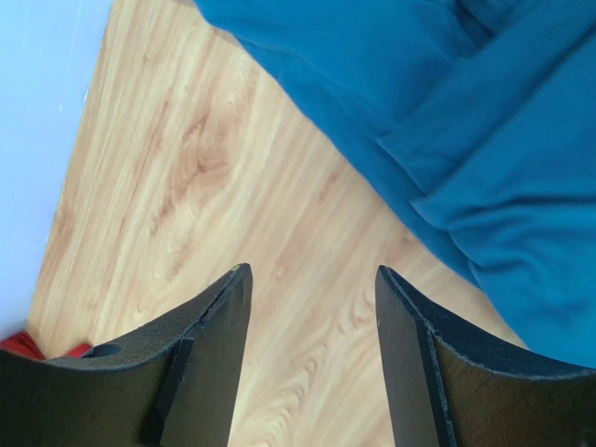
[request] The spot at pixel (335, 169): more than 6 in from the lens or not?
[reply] yep
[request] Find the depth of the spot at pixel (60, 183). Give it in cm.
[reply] approx. 43.7 cm
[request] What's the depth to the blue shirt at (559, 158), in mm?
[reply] approx. 202 mm
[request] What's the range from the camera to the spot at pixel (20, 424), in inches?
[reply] approx. 1.5 in
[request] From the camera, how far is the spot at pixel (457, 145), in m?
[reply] approx. 0.229 m
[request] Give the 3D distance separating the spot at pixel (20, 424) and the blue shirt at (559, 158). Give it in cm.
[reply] approx. 23.5 cm
